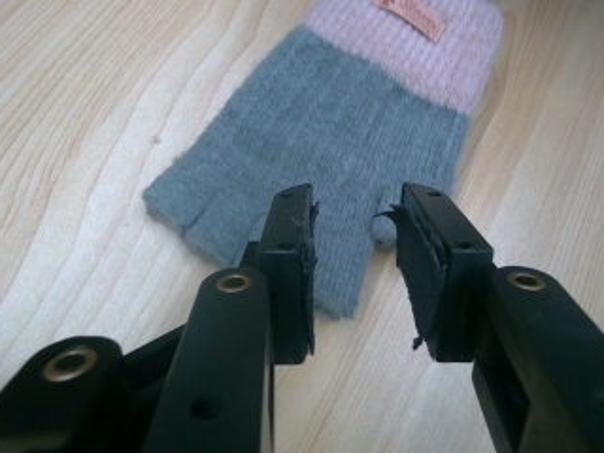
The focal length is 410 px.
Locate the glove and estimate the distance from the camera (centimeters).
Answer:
(327, 121), 17.0 centimeters

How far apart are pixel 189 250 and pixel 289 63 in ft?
0.30

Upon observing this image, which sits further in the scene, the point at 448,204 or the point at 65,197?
the point at 65,197

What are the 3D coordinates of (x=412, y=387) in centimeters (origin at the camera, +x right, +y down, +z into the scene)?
(4.5, 6.5, 16.2)

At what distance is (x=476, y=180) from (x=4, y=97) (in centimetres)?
22.0

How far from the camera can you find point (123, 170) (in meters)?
0.18

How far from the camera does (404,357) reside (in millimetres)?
165

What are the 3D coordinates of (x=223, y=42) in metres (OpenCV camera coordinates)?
(-0.039, -0.092, 0.207)

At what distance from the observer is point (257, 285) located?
0.07 meters

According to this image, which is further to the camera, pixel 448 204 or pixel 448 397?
pixel 448 397

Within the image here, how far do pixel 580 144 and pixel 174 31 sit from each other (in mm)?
212

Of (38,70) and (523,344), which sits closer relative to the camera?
(523,344)

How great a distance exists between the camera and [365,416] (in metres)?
0.16

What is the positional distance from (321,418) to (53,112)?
17.7 cm

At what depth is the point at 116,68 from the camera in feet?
0.66

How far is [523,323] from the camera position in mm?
61

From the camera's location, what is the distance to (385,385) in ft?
0.53

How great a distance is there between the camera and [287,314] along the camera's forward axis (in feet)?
0.27
